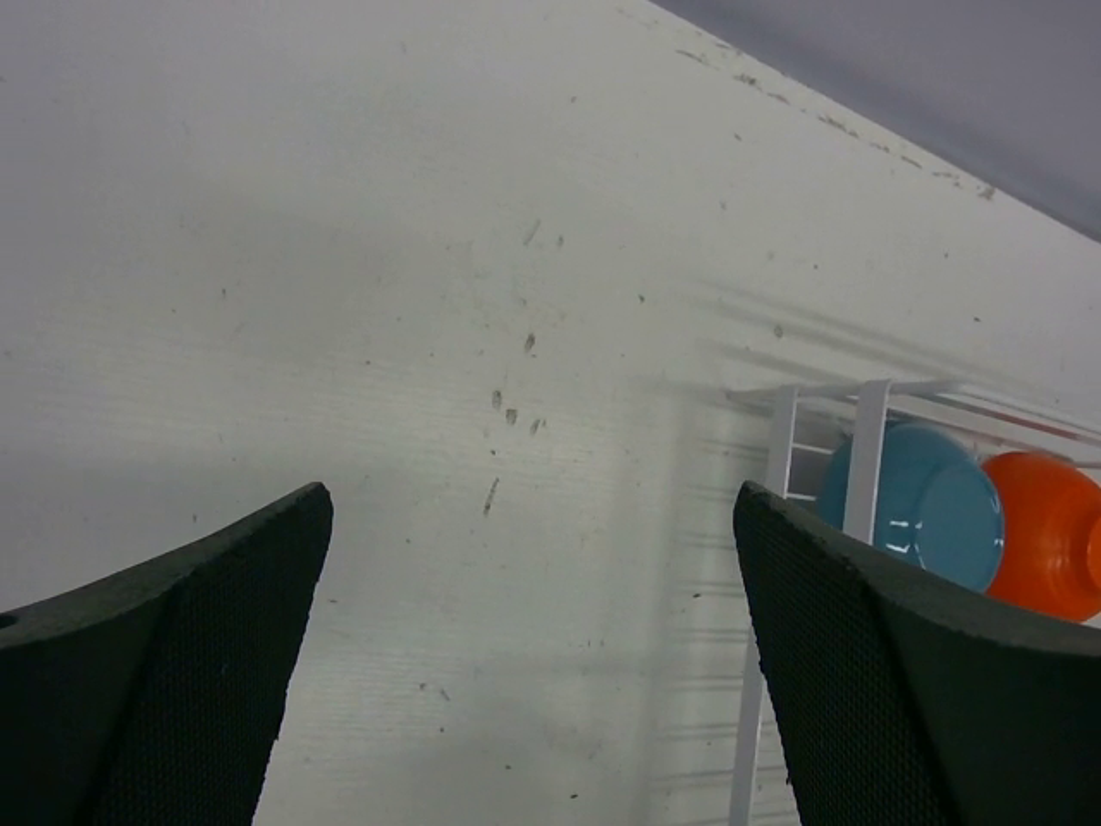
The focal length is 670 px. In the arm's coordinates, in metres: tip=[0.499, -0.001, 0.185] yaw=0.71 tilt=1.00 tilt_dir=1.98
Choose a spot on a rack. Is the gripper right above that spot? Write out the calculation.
Rack: at (816, 420)
Spot straight below the gripper: (378, 504)
Offset right in the picture ~ 0.264 m
Offset up in the picture ~ 0.048 m
Picture right, in the arm's axes = (cos(yaw), sin(yaw)) = (cos(0.71), sin(0.71)) = (0.758, 0.652)
Picture up, in the arm's axes = (-sin(yaw), cos(yaw)) = (-0.652, 0.758)
Move = offset right * picture right + offset up * picture up = 0.264 * (0.758, 0.652) + 0.048 * (-0.652, 0.758) = (0.169, 0.209) m
Goal = tip + move = (0.499, -0.001) + (0.169, 0.209) = (0.668, 0.208) m
Length of the move = sqrt(0.169**2 + 0.209**2) = 0.269 m
Lined up (within 0.02 m)? 0.269 >= 0.02, so no
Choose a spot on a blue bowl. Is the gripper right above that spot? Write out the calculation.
Blue bowl: at (938, 506)
Spot straight below the gripper: (378, 504)
Offset right in the picture ~ 0.255 m
Offset up in the picture ~ -0.002 m
Picture right, in the arm's axes = (cos(yaw), sin(yaw)) = (cos(0.71), sin(0.71)) = (0.758, 0.652)
Picture up, in the arm's axes = (-sin(yaw), cos(yaw)) = (-0.652, 0.758)
Move = offset right * picture right + offset up * picture up = 0.255 * (0.758, 0.652) + (-0.002) * (-0.652, 0.758) = (0.195, 0.165) m
Goal = tip + move = (0.499, -0.001) + (0.195, 0.165) = (0.694, 0.164) m
Length of the move = sqrt(0.195**2 + 0.165**2) = 0.255 m
Lined up (within 0.02 m)? 0.255 >= 0.02, so no
